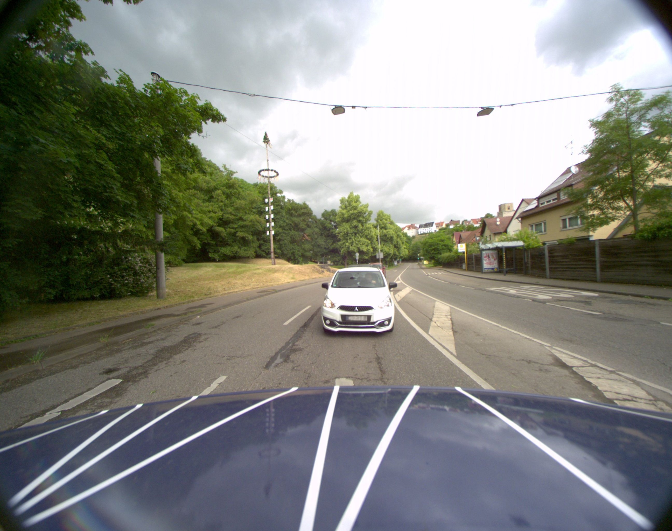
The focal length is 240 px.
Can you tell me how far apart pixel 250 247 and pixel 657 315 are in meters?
41.4

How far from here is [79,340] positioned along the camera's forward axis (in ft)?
18.6

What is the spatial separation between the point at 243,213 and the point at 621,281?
39.9 metres

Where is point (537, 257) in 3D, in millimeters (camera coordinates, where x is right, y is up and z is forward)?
(13628, 709, 16103)

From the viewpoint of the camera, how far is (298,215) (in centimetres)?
5988

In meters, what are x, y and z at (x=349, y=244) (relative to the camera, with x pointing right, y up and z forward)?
(2.21, 4.35, 44.30)

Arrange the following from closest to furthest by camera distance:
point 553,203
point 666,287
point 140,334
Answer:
1. point 140,334
2. point 666,287
3. point 553,203

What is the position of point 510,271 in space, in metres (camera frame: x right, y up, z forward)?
(15.53, -0.28, 21.22)

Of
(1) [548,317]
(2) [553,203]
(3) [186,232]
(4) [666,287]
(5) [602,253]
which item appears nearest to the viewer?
(1) [548,317]

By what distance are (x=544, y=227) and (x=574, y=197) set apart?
787 inches

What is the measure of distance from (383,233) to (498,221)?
77.9 ft

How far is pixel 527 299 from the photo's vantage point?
388 inches

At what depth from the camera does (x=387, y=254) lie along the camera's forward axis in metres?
58.8

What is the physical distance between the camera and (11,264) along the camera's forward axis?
6772 millimetres

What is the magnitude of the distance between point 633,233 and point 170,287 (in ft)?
73.7

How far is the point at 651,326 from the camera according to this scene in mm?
5568

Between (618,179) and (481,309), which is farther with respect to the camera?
(618,179)

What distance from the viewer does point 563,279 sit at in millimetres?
13300

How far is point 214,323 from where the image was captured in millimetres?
7257

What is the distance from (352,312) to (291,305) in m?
5.80

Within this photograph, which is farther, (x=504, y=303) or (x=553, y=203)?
(x=553, y=203)

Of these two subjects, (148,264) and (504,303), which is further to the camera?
(148,264)

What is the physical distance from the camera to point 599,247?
11260mm
